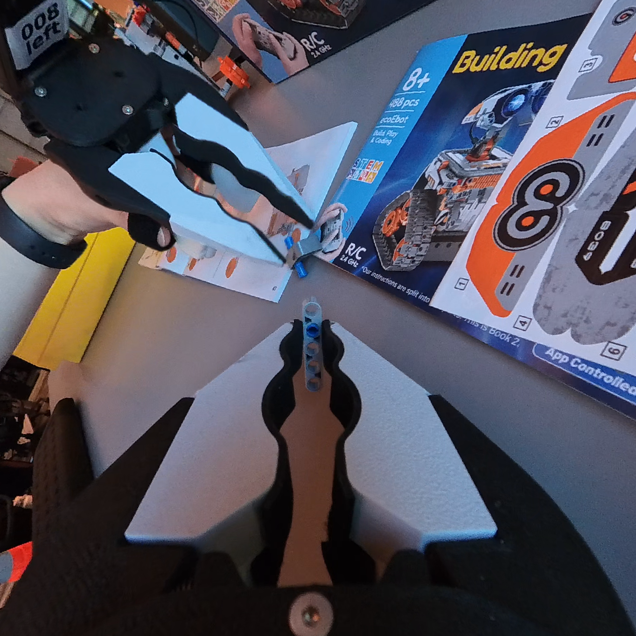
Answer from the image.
- the surface at column 162, row 553 → the surface at column 513, row 444 length: 9.9 cm.
- the surface at column 604, row 429 → the surface at column 43, row 103 length: 28.1 cm.
- the surface at column 298, row 122 → the surface at column 421, row 376 length: 25.5 cm.
- the surface at column 34, row 483 range from camera: 42.0 cm.
- nearer to lens (the surface at column 298, row 122 / the surface at column 604, row 429): The surface at column 604, row 429.
- the surface at column 43, row 103 z distance from camera: 20.8 cm.
- the surface at column 513, row 444 camera range: 10.9 cm.
- depth diff the surface at column 421, row 376 - the surface at column 162, row 553: 8.4 cm.
